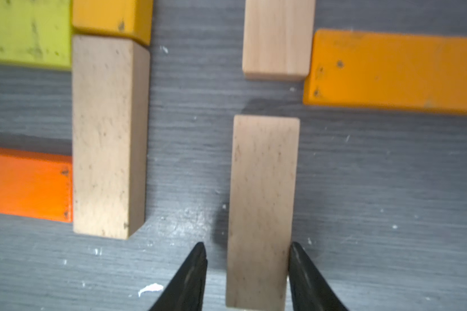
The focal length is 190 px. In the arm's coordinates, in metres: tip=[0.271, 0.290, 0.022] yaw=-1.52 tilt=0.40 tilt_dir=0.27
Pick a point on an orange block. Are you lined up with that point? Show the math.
Orange block: at (439, 74)
Where the gripper would land: (253, 250)
Error right in the picture ≈ 0.079 m
Error up in the picture ≈ 0.078 m
Picture right, in the arm's axes = (cos(yaw), sin(yaw)) = (cos(-1.52), sin(-1.52)) = (0.051, -0.999)
Picture up, in the arm's axes = (-sin(yaw), cos(yaw)) = (0.999, 0.051)
Move = error right × picture right + error up × picture up = 0.079 × (0.051, -0.999) + 0.078 × (0.999, 0.051) = (0.082, -0.075) m
New position = tip + move = (0.271, 0.290) + (0.082, -0.075) = (0.353, 0.215) m
Length of the move = √(0.082² + (-0.075)²) = 0.111 m
Lined up (within 0.02 m)? 0.111 ≥ 0.02, so no
